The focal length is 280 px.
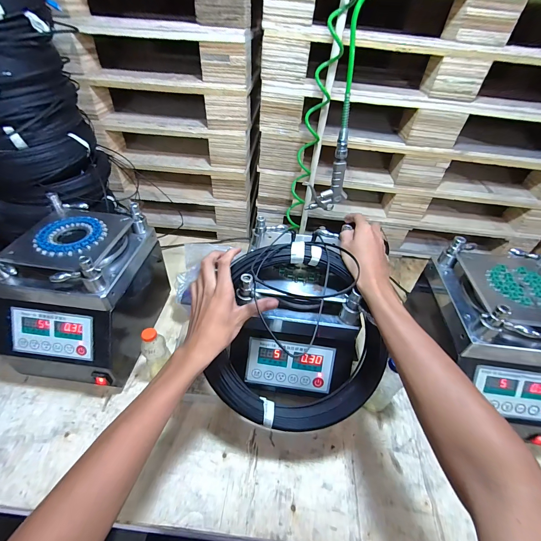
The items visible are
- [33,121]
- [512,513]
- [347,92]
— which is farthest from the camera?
[33,121]

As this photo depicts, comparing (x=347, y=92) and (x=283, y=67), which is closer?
(x=347, y=92)

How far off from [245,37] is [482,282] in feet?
2.58

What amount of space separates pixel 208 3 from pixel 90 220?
1.938ft

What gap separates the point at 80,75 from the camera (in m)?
0.78

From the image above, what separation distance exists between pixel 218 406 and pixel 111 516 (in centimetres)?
29.9

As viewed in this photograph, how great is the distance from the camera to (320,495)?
19.13 inches

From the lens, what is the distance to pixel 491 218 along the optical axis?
1.05 meters

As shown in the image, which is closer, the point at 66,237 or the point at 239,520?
the point at 239,520

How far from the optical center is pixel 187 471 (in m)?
0.50

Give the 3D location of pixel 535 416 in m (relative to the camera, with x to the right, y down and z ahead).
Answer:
(0.460, 0.253, 0.487)

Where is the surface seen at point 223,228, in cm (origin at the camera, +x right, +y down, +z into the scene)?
(-18.9, -16.9, 111.8)

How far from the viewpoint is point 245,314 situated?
42.3 cm

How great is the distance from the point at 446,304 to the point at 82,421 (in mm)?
743

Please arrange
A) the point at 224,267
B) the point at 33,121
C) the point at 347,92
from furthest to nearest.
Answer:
the point at 33,121 > the point at 347,92 > the point at 224,267

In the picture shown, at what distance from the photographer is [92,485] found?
284 millimetres

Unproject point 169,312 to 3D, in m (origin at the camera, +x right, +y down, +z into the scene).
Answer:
(-0.273, 0.115, 0.758)

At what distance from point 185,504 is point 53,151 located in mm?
830

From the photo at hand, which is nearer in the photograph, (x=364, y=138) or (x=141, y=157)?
(x=364, y=138)

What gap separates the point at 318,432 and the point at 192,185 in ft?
2.96

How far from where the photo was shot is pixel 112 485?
0.969 feet

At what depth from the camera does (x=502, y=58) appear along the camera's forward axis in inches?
26.45

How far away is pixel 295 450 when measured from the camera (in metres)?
0.54
